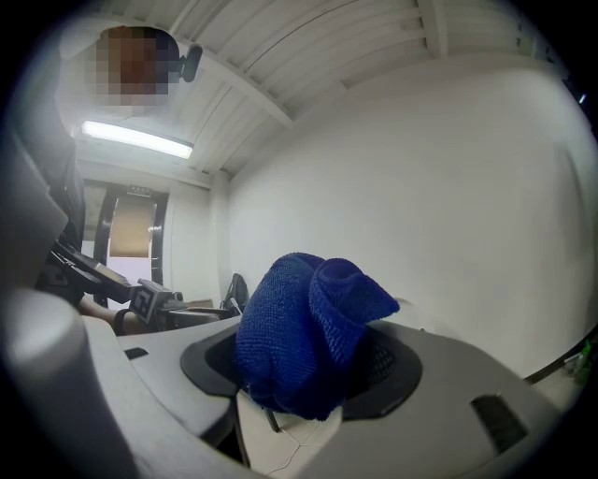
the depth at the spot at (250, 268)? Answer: 1.34 meters
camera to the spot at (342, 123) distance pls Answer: 0.89 meters
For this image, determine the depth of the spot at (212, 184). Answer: 1.79 meters
